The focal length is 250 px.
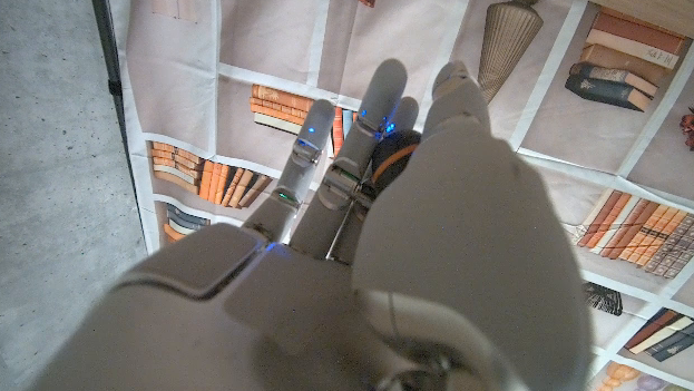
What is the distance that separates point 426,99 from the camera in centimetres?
39.8

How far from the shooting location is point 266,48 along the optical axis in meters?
0.422

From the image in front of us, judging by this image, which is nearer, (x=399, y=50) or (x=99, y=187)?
(x=399, y=50)

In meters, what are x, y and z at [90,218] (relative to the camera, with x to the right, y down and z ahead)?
(-0.668, 0.058, 0.664)

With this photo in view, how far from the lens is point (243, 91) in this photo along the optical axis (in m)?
0.457

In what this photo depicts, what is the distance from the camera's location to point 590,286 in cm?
44.6

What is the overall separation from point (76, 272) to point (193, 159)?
483mm

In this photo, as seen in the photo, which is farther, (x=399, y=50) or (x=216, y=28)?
(x=216, y=28)

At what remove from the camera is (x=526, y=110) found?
376 millimetres

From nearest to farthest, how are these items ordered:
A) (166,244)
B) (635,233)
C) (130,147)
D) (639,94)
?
(639,94) < (635,233) < (130,147) < (166,244)

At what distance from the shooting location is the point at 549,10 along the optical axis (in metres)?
0.338

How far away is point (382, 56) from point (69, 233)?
82.2 centimetres

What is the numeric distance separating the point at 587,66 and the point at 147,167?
0.830 m

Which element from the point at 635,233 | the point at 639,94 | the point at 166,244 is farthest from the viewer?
the point at 166,244

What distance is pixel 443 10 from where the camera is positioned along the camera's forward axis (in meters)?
0.355

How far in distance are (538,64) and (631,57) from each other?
11.5cm

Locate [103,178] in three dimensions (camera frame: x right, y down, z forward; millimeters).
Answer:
(-638, -39, 668)

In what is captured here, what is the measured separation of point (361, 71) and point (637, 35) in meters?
0.376

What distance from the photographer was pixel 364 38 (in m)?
0.387

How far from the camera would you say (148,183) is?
1.945 feet

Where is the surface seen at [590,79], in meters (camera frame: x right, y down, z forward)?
(0.349, -0.153, 0.350)

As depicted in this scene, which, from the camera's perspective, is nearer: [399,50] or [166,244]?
[399,50]

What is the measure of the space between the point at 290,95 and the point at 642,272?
687 millimetres
